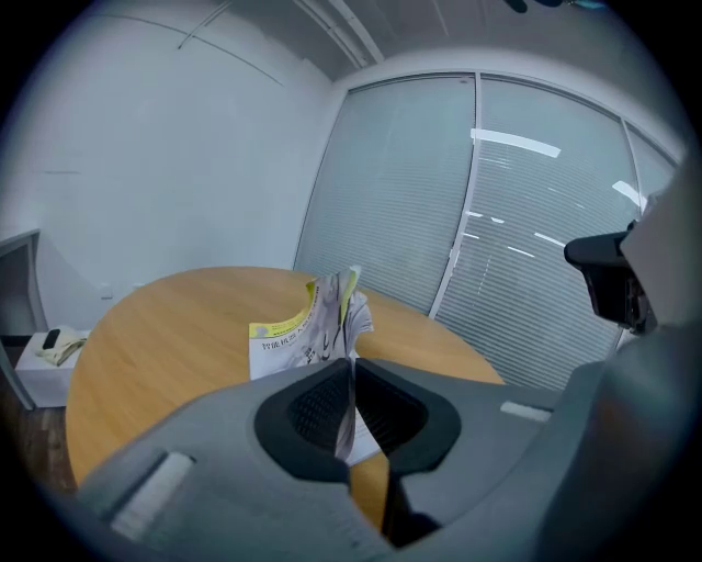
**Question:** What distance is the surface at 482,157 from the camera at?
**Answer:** about 59.8 cm

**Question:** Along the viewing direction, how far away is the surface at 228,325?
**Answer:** about 26.8 cm

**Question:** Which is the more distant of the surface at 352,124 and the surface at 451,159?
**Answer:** the surface at 352,124

